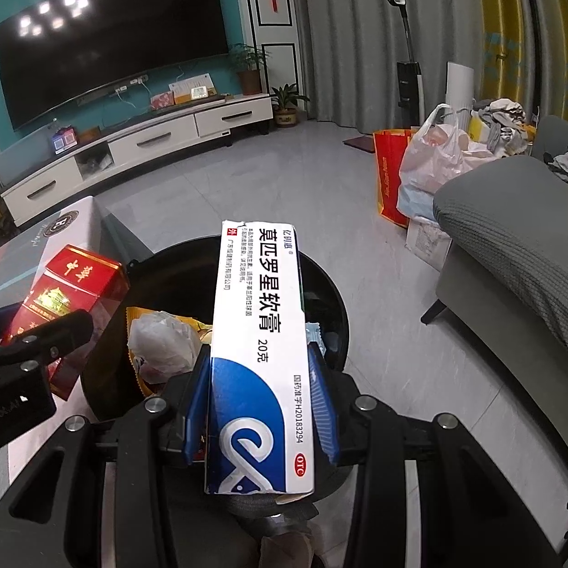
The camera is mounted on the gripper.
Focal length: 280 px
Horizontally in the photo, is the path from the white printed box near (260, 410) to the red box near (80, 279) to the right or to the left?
Left
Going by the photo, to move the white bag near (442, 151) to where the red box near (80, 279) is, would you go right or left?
Left
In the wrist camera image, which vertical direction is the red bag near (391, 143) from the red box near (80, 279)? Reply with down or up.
Up
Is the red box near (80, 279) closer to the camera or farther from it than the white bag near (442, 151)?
Closer
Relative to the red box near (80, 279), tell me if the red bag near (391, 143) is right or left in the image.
Right
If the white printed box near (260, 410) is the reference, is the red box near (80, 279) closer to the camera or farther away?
Farther
